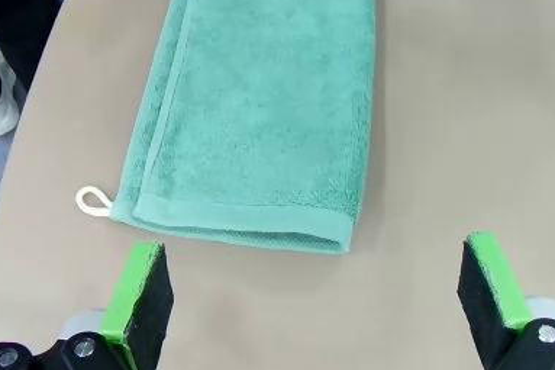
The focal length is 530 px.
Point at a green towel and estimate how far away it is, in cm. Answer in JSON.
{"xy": [249, 141], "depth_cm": 38.1}
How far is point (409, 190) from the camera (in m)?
0.366
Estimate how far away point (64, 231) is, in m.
0.348
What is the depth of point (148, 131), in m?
0.387
